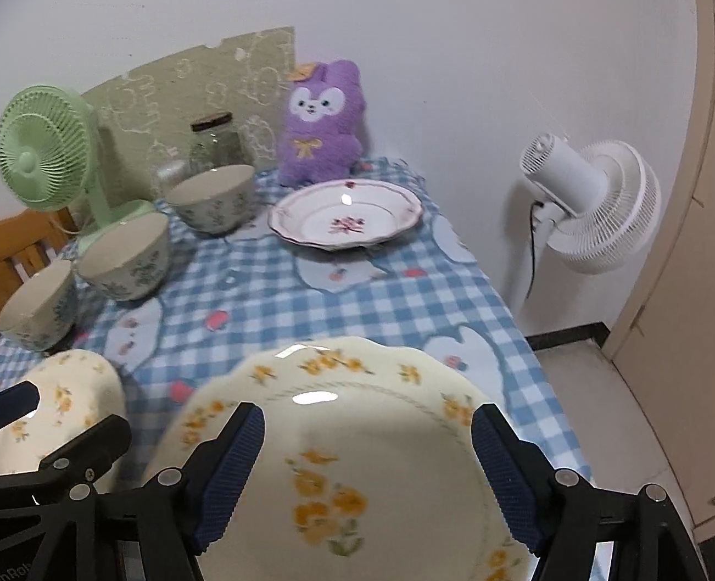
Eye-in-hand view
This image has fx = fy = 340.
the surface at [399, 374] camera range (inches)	8.1
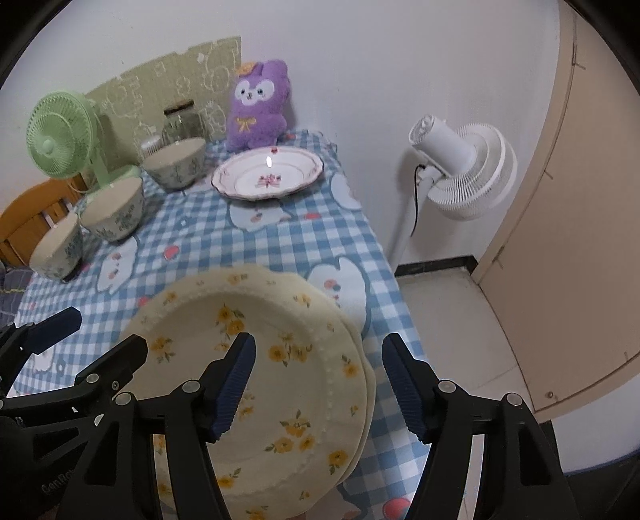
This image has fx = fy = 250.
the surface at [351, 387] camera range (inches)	5.9
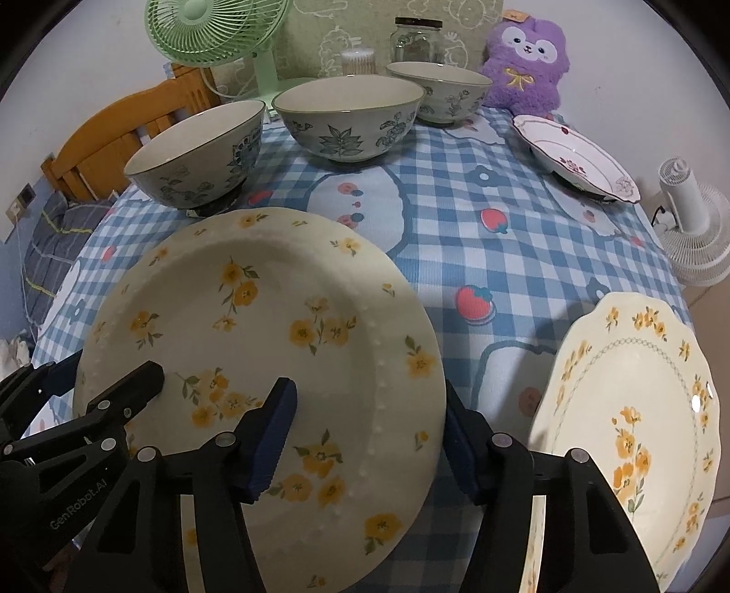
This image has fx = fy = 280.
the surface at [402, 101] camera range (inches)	7.6
